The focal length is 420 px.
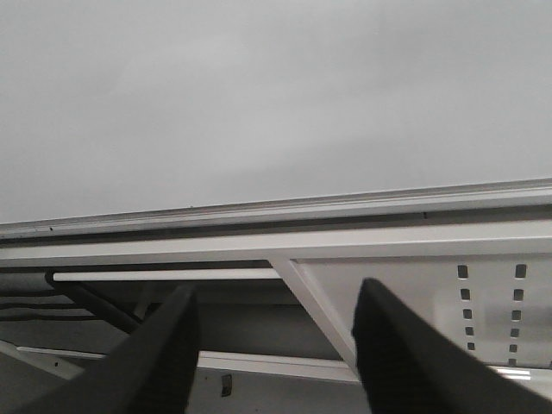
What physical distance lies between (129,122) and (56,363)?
1012 millimetres

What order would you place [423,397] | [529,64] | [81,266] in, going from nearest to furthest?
[423,397], [529,64], [81,266]

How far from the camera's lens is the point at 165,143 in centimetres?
26.3

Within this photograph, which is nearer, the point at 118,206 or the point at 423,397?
the point at 423,397

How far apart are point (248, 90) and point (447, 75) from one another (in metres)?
0.096

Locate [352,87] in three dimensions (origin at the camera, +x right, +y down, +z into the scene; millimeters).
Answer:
(36, -54, 207)

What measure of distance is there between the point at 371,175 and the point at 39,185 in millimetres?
251

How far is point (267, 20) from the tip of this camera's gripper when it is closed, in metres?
0.131

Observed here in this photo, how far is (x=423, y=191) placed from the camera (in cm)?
25.7

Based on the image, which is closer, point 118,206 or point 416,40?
point 416,40

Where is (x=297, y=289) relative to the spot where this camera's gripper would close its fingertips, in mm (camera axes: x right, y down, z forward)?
(16, 53, 276)

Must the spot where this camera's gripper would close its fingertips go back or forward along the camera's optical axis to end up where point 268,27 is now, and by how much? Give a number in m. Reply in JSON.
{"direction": "forward", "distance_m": 0.072}

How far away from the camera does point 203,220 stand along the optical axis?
1.055 ft

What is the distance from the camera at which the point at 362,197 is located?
0.270 metres

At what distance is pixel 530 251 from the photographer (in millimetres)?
280

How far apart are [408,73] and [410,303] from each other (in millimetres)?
263

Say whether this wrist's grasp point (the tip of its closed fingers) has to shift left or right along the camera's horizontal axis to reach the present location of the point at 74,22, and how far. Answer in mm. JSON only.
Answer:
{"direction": "left", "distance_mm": 99}

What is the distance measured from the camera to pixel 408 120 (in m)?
0.217

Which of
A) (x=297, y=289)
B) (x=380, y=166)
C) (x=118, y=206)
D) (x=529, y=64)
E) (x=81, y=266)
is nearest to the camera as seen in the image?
(x=529, y=64)

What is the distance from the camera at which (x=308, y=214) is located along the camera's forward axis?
28.9cm

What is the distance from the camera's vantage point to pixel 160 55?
0.211 meters

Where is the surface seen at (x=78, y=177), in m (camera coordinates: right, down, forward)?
(-0.147, -0.015, 0.311)

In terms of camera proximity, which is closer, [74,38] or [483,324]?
[74,38]

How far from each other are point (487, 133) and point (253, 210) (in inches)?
6.21

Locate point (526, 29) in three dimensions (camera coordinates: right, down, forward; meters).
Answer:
(0.100, -0.068, 0.172)

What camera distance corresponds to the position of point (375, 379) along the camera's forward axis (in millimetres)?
99
